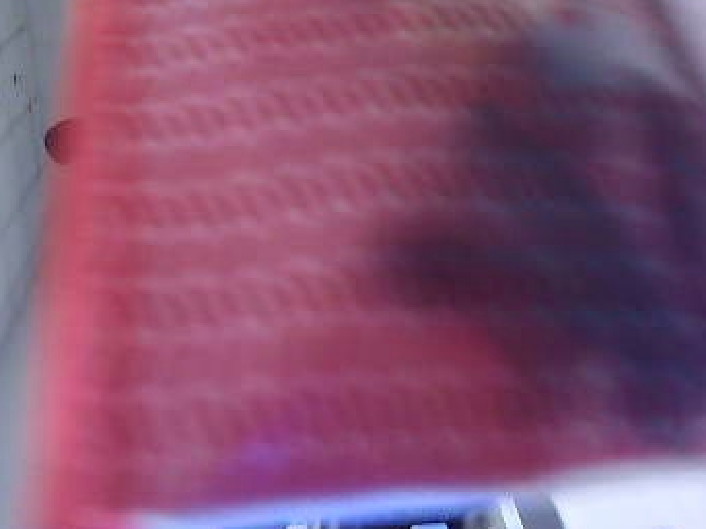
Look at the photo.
> The point at [599, 252]: less than 2 inches from camera? Return a boolean.
False
> Where along the depth axis is the point at [89, 196], counting from the camera? In inches, please. A rough figure will do. Write numbers in words.
Five inches
> Please report the distance between the lens and the point at [208, 126]. In inches, please. A rough figure will do. Write numbers in words.
Five inches
> Looking at this photo, what's the depth of the point at [433, 237]? In inches, please. A rough figure will do. Write numbers in words.
Five inches
> Estimate, in the real 3D scene, the distance from the point at [208, 126] to the point at [659, 254]. In inches, please. A rough figure will do. Write numbers in words.
Three inches
> How far off is the point at [89, 196] from the point at [383, 101]? In inches, please. A rough figure will do. Write numbers in words.
Two inches
> How far apart are the point at [229, 379] and the point at [599, 252] in real space, point to point? In inches, please. A rough figure will do. Write numbers in words.
Two inches
> What is the distance between the camera and the point at [659, 254]? In inches, please. A rough figure will do. Write numbers in words.
Five inches
